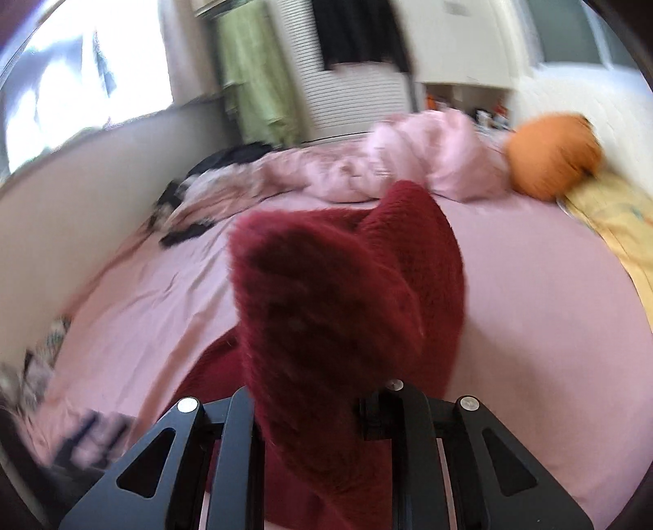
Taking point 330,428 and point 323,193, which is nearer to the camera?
point 330,428

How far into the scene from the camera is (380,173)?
0.66 m

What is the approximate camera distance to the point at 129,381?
32.4 centimetres

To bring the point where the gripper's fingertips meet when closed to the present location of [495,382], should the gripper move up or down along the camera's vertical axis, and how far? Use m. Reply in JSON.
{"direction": "down", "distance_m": 0.092}

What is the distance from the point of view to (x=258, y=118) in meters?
1.18

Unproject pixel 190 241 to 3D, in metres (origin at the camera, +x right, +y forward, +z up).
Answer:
(-0.454, 0.757, 0.106)

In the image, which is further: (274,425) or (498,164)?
(498,164)

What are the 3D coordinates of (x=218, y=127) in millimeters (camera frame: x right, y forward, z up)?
(-716, 1360, 977)

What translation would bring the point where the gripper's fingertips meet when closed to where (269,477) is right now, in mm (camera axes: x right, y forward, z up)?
(-60, 64, -177)

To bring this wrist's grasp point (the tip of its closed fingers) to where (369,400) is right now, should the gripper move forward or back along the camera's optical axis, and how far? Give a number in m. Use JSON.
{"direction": "back", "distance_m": 0.056}

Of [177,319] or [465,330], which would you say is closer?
[465,330]

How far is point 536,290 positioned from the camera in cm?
30.5

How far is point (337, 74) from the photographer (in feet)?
3.63

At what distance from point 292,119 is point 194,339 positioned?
1.31 m

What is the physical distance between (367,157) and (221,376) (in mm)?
683

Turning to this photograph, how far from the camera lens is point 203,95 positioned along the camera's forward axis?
103.5 centimetres

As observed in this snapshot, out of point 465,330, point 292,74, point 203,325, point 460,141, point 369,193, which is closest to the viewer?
point 465,330

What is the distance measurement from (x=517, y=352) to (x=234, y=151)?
1218mm

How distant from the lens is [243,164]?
0.92 meters

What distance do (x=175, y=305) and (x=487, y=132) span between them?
1.69m

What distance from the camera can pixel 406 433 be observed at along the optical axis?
0.05 metres

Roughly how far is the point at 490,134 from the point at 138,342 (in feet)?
5.70

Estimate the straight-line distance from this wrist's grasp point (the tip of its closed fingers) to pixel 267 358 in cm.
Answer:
6.9

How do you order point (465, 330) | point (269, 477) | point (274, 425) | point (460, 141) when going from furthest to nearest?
point (460, 141), point (465, 330), point (269, 477), point (274, 425)

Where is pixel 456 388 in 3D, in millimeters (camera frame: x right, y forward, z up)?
(152, 239, -133)

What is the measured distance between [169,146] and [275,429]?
1.43 metres

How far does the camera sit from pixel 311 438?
63 millimetres
